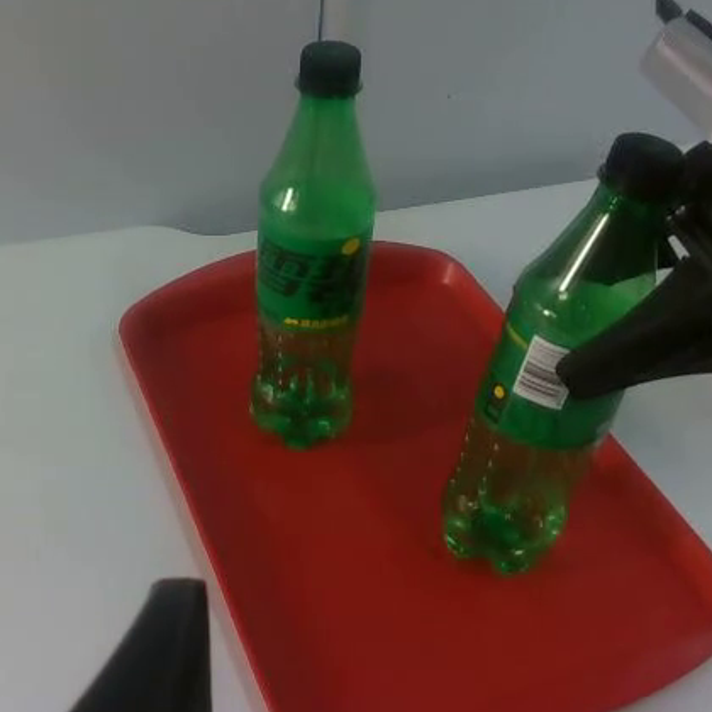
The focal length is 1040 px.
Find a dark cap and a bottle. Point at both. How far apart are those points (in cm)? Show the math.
Dark cap: pixel (329, 65), depth ≈ 47.8 cm
Bottle: pixel (533, 438), depth ≈ 48.8 cm
Difference in the image plane ≈ 19.7 cm
Depth difference = 48.8 - 47.8 = 1.0 cm
Straight-line distance = √(difference in the image plane² + depth difference²) = √(19.7² + 1.0²) = 19.7 cm
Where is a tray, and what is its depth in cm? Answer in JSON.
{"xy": [383, 641], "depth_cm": 52.2}
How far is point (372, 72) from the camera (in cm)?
77.6
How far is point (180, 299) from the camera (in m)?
0.706
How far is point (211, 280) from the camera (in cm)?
71.2
